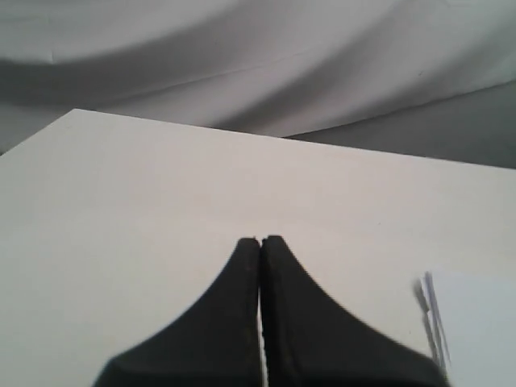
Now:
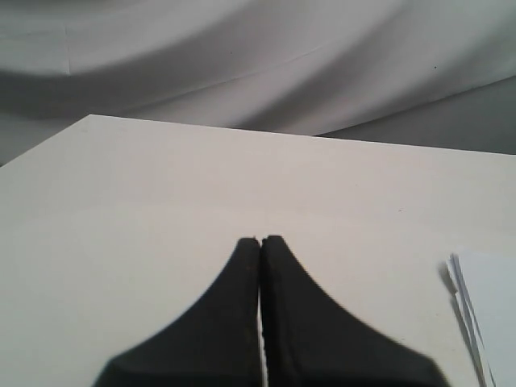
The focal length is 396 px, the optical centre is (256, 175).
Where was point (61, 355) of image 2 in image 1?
[50, 368]
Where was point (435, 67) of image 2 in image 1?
[423, 72]
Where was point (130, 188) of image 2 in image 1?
[117, 190]
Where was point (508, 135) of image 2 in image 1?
[487, 140]
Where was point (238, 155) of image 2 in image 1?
[225, 156]
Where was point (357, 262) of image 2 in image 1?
[337, 276]
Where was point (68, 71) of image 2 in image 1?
[51, 59]
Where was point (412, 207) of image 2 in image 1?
[392, 219]
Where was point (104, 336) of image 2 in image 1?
[91, 350]
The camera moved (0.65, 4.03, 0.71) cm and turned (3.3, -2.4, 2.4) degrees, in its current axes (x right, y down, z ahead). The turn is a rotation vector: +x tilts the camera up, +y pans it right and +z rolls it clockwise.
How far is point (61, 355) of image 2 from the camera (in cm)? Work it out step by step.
In image 1: (50, 368)
Lens distortion: small
Corrected for the turn = (50, 368) rotated by (-3.3, 2.4, -2.4) degrees = (73, 401)
Disparity in y = 401 - 355 = 46 px
Pixels from centre = 401 - 175 = 226 px
Depth = (focal length * move down - pixels from centre * move ahead) / disparity = (396 * 4.03 - 226 * 0.71) / 46 = (1595.88 - 160.46) / 46 = 1435.42 / 46 = 31.2 cm
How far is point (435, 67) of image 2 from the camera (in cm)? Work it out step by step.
In image 1: (423, 72)
Lens distortion: small
Corrected for the turn = (423, 72) rotated by (-3.3, 2.4, -2.4) degrees = (436, 87)
Disparity in y = 87 - 67 = 20 px
Pixels from centre = 87 - 175 = -88 px
Depth = (focal length * move down - pixels from centre * move ahead) / disparity = (396 * 4.03 - (-88) * 0.71) / 20 = (1595.88 - (-62.48)) / 20 = 1658.36 / 20 = 82.9 cm
